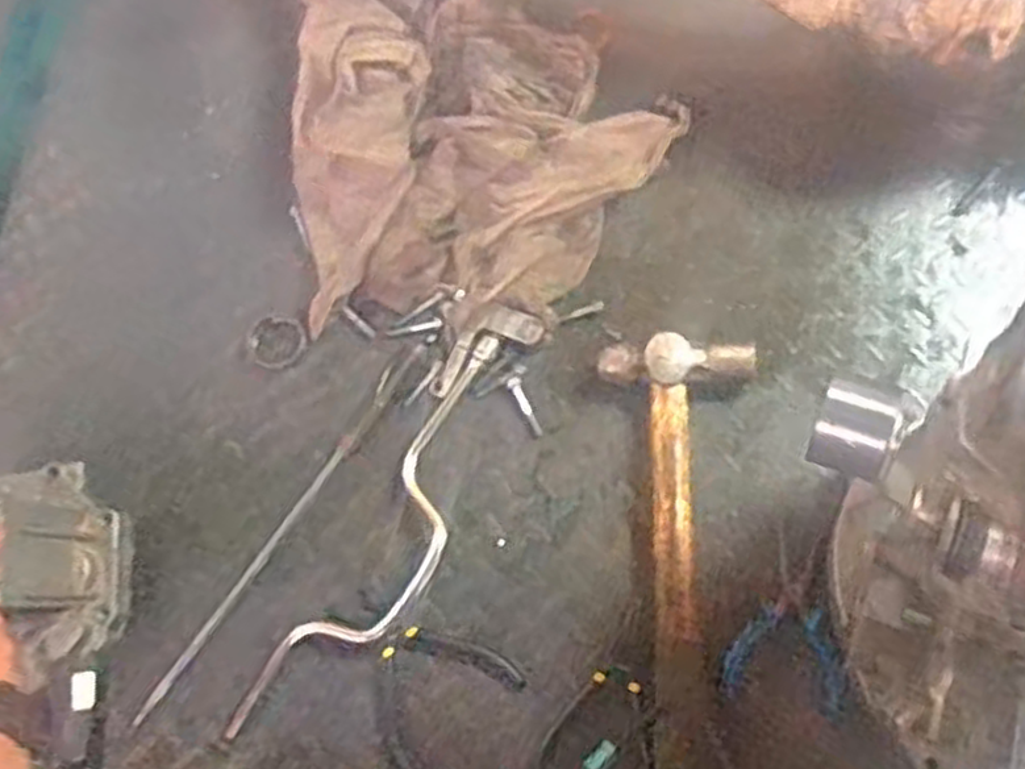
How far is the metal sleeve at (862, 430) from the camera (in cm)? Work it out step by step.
Edge pixels: (873, 387), (842, 476)
Real span ≈ 4.7 cm
Apparent span = √((873 - 842)² + (476 - 387)²) = 94 px
Focal length ≈ 950 px
Depth = focal length × real span / apparent span = 950 × 4.7 / 94 = 47.5 cm
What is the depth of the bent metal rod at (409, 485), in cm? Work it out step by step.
Edge pixels: (485, 333), (229, 744)
Real span ≈ 41.4 cm
Apparent span = √((485 - 229)² + (744 - 333)²) = 484 px
Depth = focal length × real span / apparent span = 950 × 41.4 / 484 = 81.3 cm
